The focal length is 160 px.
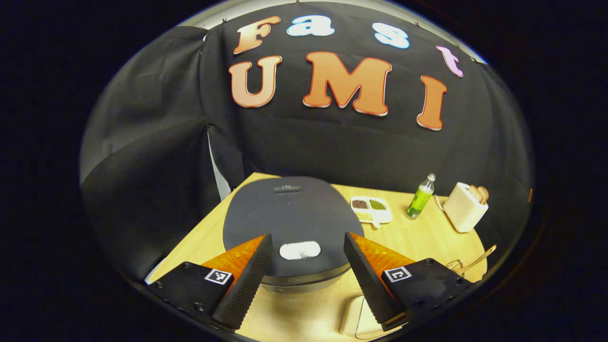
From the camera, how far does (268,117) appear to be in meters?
0.70

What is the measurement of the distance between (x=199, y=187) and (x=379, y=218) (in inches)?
41.54

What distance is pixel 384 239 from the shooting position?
38.4cm

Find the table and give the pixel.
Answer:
(428, 237)

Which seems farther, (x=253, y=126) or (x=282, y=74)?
(x=253, y=126)

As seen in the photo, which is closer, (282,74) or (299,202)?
(299,202)

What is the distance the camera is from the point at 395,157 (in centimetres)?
62.7

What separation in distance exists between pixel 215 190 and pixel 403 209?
3.971 feet

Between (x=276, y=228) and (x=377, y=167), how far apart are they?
0.63 m

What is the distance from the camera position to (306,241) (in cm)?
19.1

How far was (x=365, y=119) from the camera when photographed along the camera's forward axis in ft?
1.92

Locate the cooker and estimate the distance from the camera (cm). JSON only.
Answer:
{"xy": [292, 223], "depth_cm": 22.4}

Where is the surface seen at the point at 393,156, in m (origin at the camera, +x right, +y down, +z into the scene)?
(0.422, -0.090, 0.627)

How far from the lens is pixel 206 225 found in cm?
42.3

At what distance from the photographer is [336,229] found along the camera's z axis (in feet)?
0.71

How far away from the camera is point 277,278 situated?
14.1 cm

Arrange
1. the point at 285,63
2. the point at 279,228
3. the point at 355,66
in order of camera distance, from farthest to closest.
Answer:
the point at 285,63, the point at 355,66, the point at 279,228

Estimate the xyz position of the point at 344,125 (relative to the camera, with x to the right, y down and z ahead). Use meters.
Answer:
(0.178, -0.239, 0.624)

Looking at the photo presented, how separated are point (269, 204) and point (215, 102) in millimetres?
908
